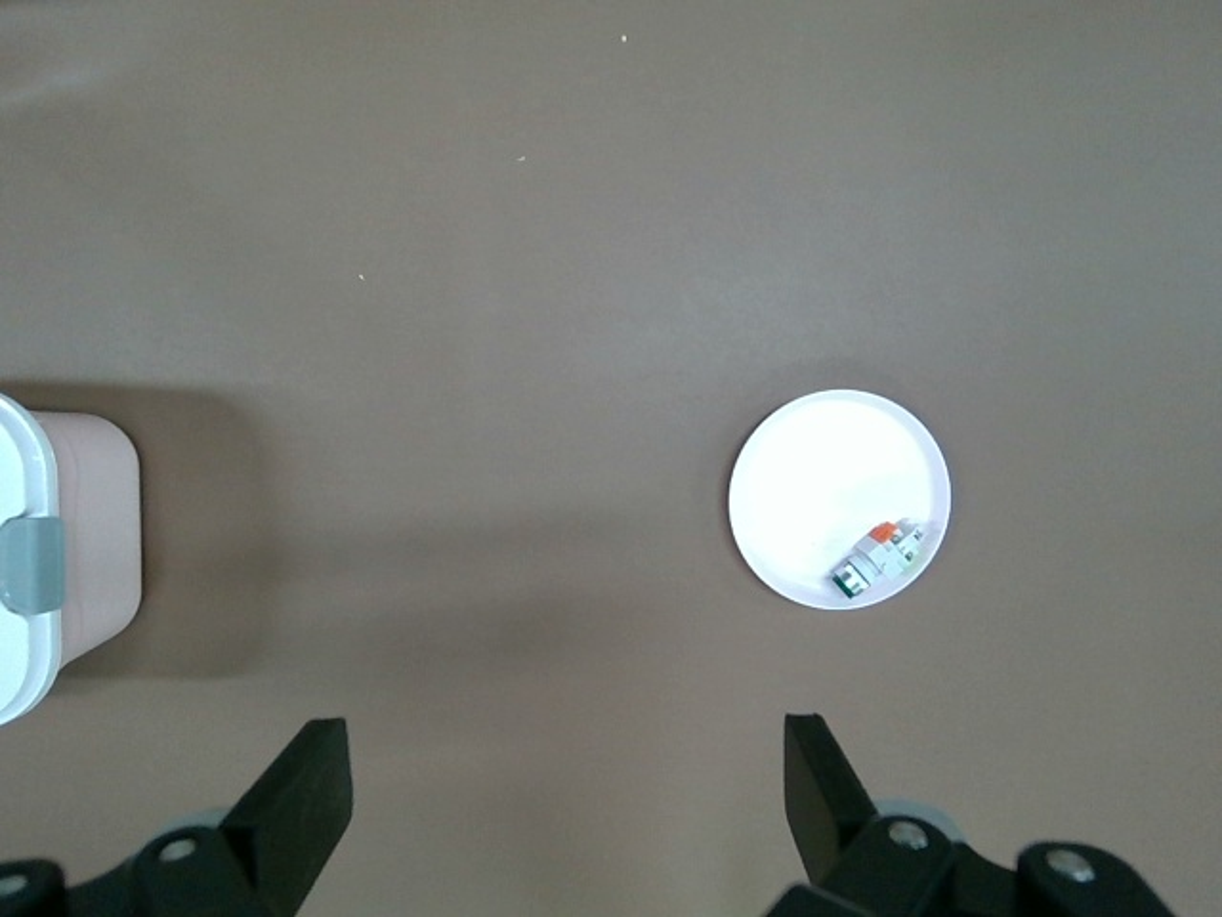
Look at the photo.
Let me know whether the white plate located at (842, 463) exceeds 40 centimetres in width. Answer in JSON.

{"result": false}

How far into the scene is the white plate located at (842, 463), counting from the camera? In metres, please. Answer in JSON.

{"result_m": 0.625}

